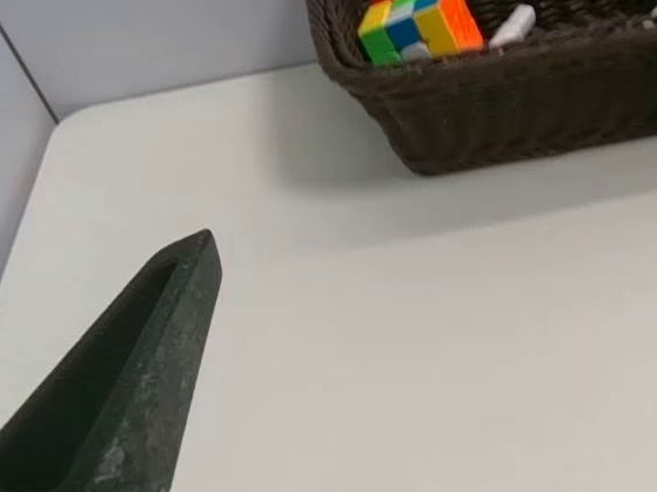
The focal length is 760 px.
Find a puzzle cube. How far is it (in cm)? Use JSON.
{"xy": [417, 25], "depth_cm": 45.1}
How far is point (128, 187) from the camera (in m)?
0.508
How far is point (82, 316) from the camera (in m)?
0.435
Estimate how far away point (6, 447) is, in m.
0.077
